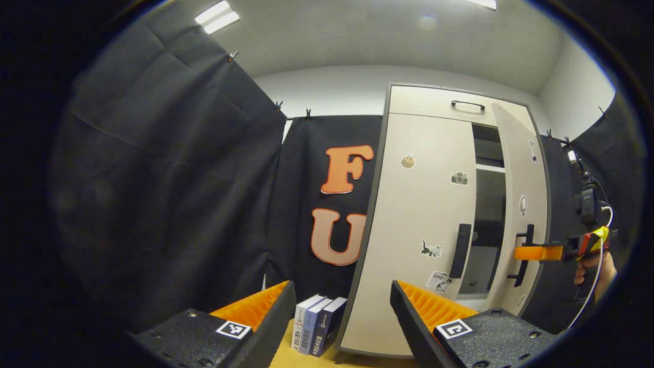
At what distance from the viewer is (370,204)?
1.583 ft

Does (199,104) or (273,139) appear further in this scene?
(273,139)

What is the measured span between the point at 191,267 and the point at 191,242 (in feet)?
0.40

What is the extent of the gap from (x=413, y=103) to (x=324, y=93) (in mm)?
1673

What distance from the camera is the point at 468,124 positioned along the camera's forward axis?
45.8 centimetres

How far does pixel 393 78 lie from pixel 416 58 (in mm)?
437

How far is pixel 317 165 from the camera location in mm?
1164

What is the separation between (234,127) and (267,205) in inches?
21.06

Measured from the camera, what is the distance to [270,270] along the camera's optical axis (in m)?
1.05

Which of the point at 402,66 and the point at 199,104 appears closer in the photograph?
the point at 199,104

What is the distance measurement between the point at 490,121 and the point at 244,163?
106.4cm

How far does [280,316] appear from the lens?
10.2 cm

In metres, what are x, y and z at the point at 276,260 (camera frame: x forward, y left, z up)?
(1.063, 0.306, -0.509)

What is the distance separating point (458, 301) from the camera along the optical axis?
427 mm

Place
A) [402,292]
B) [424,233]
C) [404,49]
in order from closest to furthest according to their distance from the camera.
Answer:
[402,292], [424,233], [404,49]

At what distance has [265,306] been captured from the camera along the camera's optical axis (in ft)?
0.34

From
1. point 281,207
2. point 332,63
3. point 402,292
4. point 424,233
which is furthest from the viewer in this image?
point 332,63

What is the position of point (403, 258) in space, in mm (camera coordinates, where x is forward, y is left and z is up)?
(415, -183, -204)

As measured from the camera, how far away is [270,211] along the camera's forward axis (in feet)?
3.69

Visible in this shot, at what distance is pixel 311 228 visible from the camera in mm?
1082

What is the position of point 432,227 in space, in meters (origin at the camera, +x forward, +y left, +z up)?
(0.414, -0.254, -0.120)

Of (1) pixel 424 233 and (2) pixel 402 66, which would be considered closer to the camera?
(1) pixel 424 233

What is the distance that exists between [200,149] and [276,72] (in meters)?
2.39
